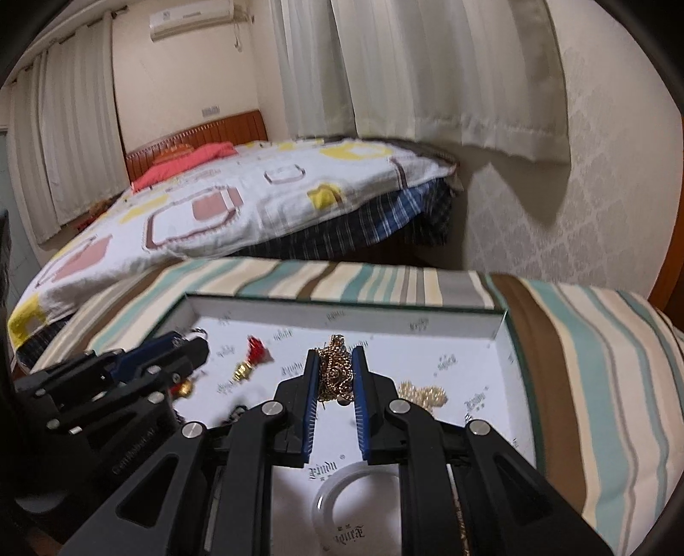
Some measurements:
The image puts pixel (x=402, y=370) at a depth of 19.9 centimetres.
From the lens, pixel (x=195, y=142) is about 191.0 centimetres away.
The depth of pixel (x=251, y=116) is 205.9 centimetres.
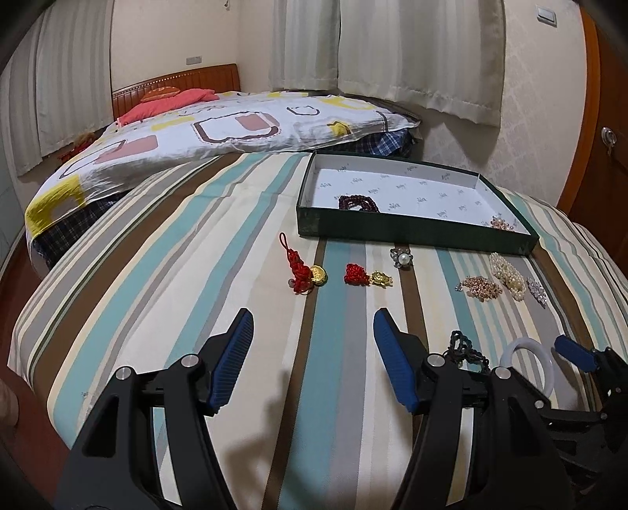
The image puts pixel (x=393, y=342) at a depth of 9.0 centimetres.
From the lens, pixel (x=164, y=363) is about 14.2 centimetres away.
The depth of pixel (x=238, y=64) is 199.0 centimetres.
